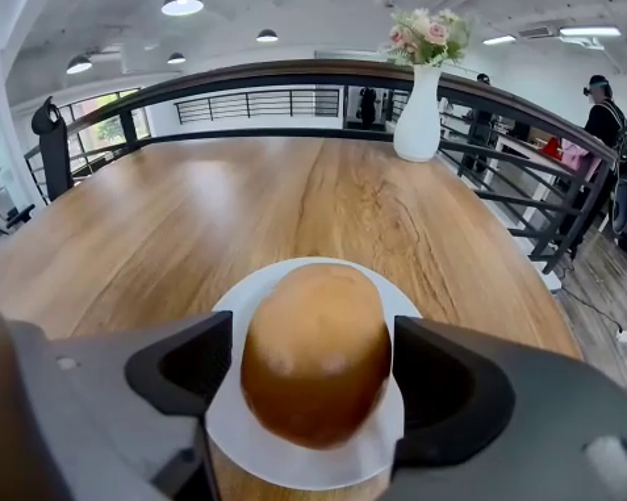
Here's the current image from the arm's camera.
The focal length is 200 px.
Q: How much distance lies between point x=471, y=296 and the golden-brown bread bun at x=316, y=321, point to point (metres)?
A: 0.161 m.
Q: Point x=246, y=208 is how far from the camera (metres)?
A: 0.252 m.
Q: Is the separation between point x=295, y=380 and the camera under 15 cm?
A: Yes.
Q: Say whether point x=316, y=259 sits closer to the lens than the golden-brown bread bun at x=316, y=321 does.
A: No.
